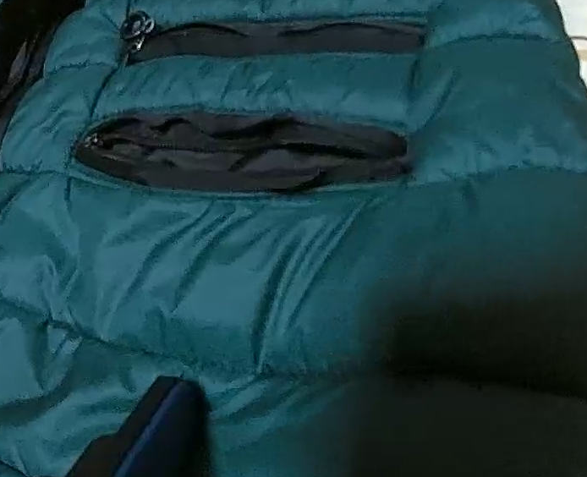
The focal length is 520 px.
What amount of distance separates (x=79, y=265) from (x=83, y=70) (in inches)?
3.43

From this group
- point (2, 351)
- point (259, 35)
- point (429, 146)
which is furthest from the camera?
point (259, 35)

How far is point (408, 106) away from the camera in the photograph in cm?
12.4

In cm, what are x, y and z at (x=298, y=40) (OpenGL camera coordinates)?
(0.0, 6.0, -14.8)

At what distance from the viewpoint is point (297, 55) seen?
14.6 centimetres

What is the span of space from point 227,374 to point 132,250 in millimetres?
44

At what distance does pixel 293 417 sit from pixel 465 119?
2.94 inches

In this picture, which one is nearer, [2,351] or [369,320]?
[369,320]

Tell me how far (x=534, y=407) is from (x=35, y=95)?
20.0cm

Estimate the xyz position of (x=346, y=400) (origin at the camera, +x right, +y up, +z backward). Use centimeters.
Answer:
(0.9, -3.0, -9.2)

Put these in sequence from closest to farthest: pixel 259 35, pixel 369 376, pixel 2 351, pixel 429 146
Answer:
pixel 369 376
pixel 429 146
pixel 2 351
pixel 259 35

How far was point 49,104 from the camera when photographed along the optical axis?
0.585ft

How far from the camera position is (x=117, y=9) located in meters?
0.192

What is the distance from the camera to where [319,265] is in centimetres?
10.8

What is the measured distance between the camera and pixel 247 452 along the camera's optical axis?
96mm

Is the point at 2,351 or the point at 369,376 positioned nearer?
the point at 369,376

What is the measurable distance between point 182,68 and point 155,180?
4.3 cm

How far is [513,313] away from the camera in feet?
0.273

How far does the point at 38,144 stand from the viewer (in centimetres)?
17.0

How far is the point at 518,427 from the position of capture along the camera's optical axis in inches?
2.92

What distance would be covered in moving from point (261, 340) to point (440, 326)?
1.53 inches

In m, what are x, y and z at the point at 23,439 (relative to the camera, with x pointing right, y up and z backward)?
(-0.076, -0.054, -0.121)
